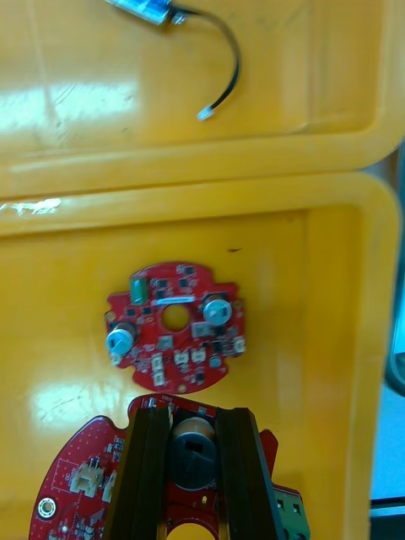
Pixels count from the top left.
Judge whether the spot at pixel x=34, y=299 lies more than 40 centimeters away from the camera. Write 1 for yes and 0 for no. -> 0
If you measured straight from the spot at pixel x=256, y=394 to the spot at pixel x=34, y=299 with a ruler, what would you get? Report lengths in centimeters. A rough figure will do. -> That's roughly 17 centimeters.
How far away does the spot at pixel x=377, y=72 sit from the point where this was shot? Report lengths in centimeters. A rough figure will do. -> That's 13 centimeters.
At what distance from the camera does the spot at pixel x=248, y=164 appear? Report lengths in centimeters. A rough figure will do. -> Around 14 centimeters.
